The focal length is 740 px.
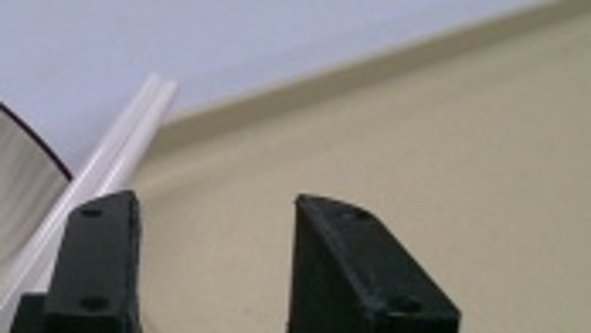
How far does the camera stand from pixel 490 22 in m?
0.283

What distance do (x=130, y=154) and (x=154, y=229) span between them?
0.020m

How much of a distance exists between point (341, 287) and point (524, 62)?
22.3 cm

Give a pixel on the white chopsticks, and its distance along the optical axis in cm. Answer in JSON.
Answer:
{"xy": [103, 168], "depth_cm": 17.9}

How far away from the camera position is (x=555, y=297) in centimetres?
21.6

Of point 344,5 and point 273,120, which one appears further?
point 344,5

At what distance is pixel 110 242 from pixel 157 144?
10.7 cm

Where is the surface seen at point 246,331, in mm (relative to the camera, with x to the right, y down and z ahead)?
(-11, 38, 170)

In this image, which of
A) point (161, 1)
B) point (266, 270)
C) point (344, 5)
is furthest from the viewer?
point (344, 5)

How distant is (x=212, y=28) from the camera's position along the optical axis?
0.819 ft

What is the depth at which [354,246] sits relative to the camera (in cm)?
9.1

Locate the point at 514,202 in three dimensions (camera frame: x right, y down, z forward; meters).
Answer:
(0.063, 0.011, 0.237)

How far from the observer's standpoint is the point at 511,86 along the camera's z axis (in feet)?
0.909

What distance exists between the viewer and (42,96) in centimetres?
20.4

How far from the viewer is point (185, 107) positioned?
22.0 cm

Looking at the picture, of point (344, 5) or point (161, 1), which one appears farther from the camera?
point (344, 5)

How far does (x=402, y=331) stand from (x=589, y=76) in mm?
245

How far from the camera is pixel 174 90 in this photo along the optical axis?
0.220 m
